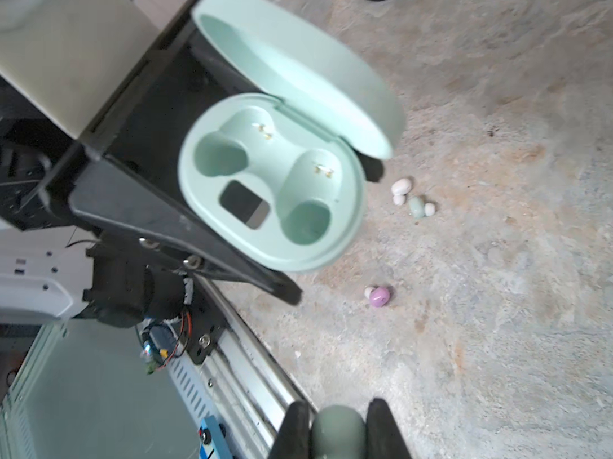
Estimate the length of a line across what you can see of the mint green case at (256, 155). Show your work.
Physical size ≈ 6.2 cm
Edges: (217, 231), (321, 31)
Size in pixels = sqrt((321 - 217)^2 + (231 - 31)^2) = 225 px
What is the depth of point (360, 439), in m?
0.083
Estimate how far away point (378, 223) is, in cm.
41.8
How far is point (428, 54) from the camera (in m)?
0.435
